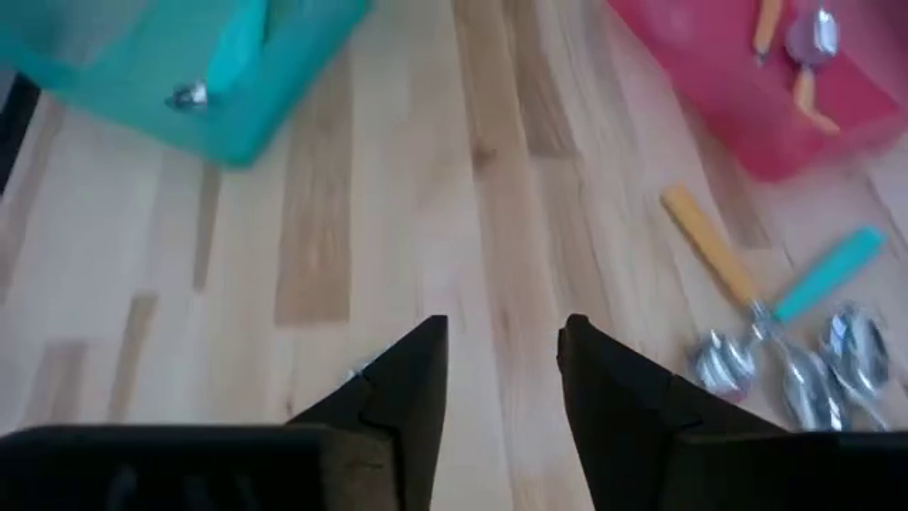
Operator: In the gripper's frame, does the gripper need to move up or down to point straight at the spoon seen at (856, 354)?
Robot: down
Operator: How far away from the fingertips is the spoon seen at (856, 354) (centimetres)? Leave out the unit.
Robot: 29.8
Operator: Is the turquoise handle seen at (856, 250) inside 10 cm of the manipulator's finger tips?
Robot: No.
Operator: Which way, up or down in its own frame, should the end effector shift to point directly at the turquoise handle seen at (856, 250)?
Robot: down
